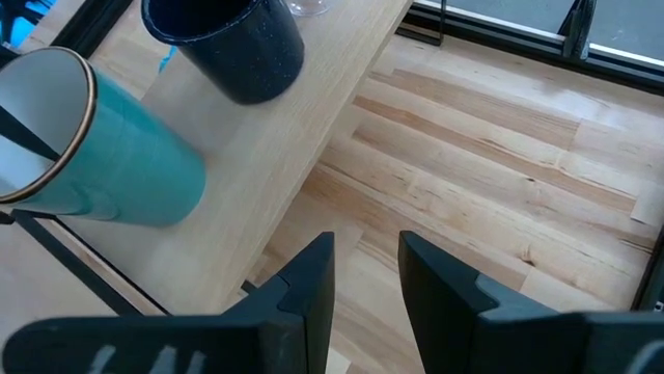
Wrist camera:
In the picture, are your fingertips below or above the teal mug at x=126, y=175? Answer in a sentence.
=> The fingertips appear below the teal mug at x=126, y=175 in the picture.
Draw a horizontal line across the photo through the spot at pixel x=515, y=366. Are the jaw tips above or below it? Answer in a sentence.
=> In the photo, the jaw tips are above the spot at pixel x=515, y=366.
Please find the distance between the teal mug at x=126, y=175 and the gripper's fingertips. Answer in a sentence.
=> The gap from the gripper tips to the teal mug at x=126, y=175 is around 18.0 cm.
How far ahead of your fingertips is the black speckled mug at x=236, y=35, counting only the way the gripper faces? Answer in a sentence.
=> Along the tool axis, the black speckled mug at x=236, y=35 sits beyond the tool tip by 14.3 cm.
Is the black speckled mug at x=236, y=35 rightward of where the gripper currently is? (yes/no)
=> No
